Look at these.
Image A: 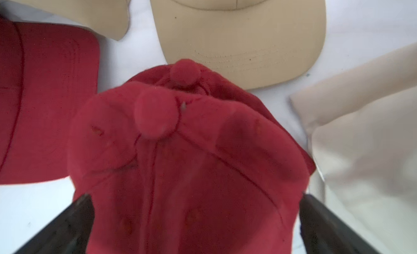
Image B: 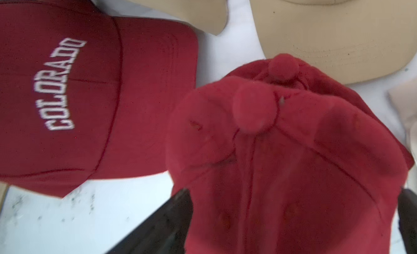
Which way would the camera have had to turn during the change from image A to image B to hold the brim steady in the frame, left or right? right
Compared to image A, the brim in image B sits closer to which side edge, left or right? right
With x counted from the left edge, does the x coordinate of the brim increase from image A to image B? yes
